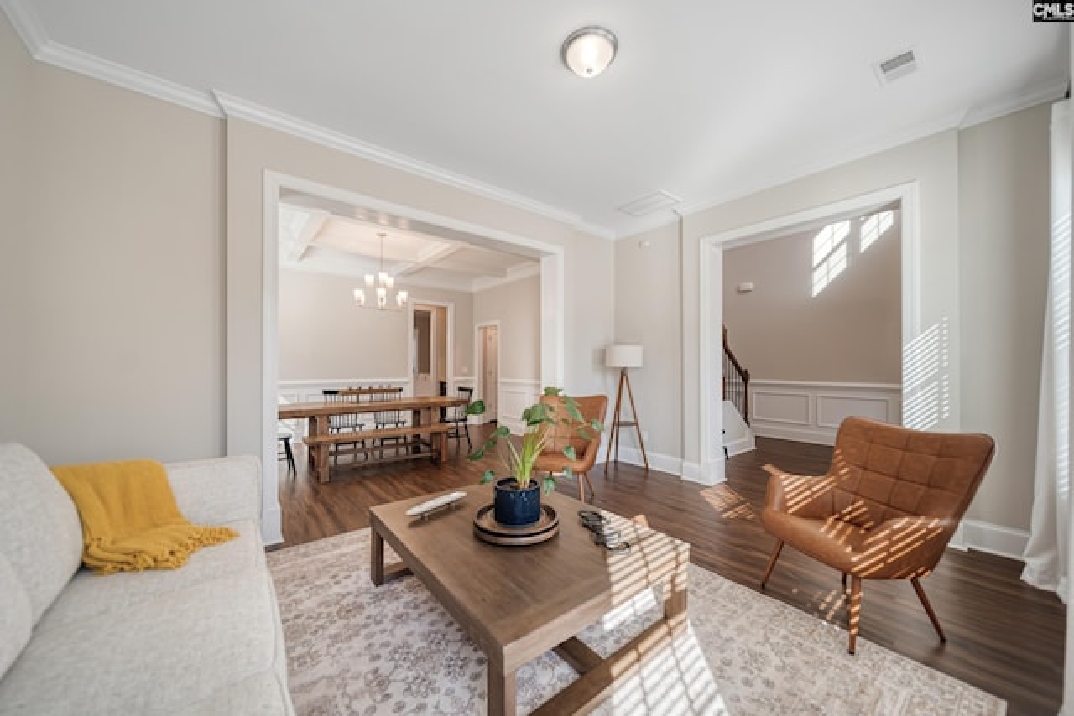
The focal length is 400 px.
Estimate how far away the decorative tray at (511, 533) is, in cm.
169.3
